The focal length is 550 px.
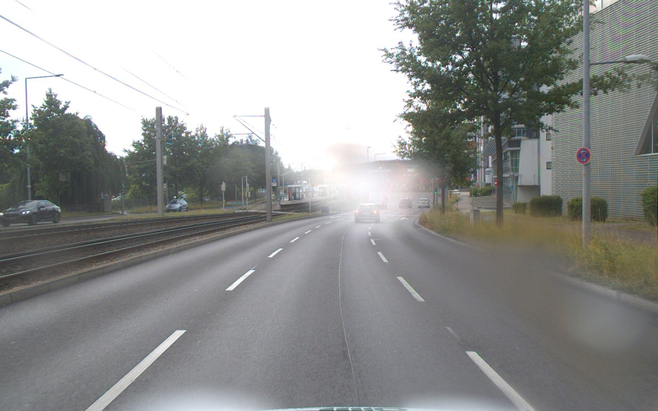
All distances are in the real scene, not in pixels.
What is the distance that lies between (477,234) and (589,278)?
31.4 ft

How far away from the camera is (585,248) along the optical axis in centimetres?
1315

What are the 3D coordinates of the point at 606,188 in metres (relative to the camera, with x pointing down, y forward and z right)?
(-0.84, 35.39, 17.43)

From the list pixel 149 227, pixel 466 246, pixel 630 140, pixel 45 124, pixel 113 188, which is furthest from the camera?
pixel 113 188

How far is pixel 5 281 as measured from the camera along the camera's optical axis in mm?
10634

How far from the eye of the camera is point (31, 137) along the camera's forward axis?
41391 mm

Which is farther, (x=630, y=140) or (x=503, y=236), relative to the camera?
(x=630, y=140)

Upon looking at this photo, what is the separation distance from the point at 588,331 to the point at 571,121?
119ft

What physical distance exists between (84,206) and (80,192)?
6.19 m

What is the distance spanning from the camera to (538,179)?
77775mm

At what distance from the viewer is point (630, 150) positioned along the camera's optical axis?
32885mm

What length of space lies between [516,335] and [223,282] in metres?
5.92

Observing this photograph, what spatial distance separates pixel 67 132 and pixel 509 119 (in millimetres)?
40539

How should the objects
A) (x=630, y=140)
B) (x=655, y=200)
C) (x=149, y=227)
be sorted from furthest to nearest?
(x=630, y=140) → (x=149, y=227) → (x=655, y=200)

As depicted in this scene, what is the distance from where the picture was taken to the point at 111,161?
6184cm

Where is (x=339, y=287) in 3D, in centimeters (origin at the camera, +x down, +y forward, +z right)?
(148, 1006, 9)

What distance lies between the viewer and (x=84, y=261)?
1405cm

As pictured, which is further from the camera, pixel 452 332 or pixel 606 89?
pixel 606 89

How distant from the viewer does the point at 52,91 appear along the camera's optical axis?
162 ft

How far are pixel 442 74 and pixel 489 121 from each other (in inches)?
155

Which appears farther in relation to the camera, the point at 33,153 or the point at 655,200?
the point at 33,153

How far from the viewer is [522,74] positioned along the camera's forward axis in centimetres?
1869

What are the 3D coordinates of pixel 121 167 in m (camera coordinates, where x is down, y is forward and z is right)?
(-3.86, 64.35, -24.72)
